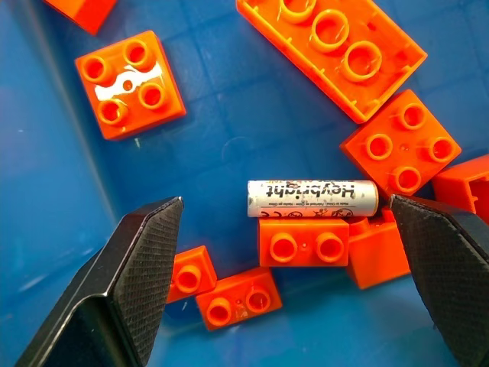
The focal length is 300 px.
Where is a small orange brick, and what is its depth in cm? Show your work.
Pixel: (304, 243)
Edges: (258, 242), (348, 242)
Size in the image = 348 − 258 = 90 px
Actual size ≈ 3.4 cm
Distance = focal length × actual size / size in the image = 300 × 3.4 / 90 = 11.3 cm
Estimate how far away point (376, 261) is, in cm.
11.5
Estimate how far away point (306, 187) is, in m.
0.118
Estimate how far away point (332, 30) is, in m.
0.106
